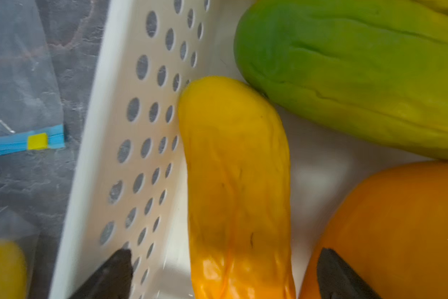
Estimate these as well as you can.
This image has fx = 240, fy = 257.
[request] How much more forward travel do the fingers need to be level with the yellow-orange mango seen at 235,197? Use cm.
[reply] 1.3
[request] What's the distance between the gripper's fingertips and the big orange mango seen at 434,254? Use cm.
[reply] 7.3
